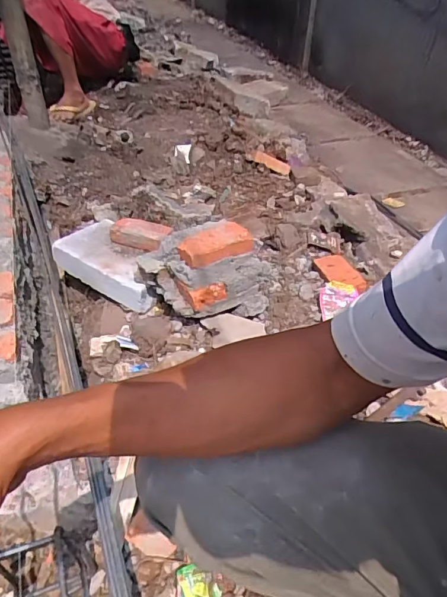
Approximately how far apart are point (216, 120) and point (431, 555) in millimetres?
1803

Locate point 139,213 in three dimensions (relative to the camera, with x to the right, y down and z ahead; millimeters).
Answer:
(-236, -236, 1245)

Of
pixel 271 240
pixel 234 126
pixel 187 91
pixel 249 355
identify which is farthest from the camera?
pixel 187 91

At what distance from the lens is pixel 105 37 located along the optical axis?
1.82m

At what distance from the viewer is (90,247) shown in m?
1.15

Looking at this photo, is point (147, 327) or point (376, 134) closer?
point (147, 327)

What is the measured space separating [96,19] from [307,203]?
1077 mm

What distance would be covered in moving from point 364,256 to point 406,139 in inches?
57.60

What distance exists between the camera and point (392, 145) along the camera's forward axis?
93.34 inches

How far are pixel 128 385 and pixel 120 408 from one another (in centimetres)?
1.6

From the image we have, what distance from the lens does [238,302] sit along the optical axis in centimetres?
99.9

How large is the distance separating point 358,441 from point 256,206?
3.891 feet

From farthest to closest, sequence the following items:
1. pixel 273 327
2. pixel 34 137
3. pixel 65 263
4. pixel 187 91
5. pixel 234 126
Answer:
pixel 187 91 → pixel 234 126 → pixel 34 137 → pixel 65 263 → pixel 273 327

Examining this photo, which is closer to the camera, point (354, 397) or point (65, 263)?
point (354, 397)

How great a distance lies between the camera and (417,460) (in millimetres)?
383

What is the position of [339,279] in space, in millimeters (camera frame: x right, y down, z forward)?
(299, -48, 1140)

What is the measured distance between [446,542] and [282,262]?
922 millimetres

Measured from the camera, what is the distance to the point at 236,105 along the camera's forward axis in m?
2.14

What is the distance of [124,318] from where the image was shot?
1075 millimetres

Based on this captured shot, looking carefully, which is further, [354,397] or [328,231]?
[328,231]

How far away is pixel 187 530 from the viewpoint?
34.0cm

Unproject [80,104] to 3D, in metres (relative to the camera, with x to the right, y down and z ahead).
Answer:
(-0.589, -0.797, 1.831)

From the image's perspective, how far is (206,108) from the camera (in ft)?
6.28
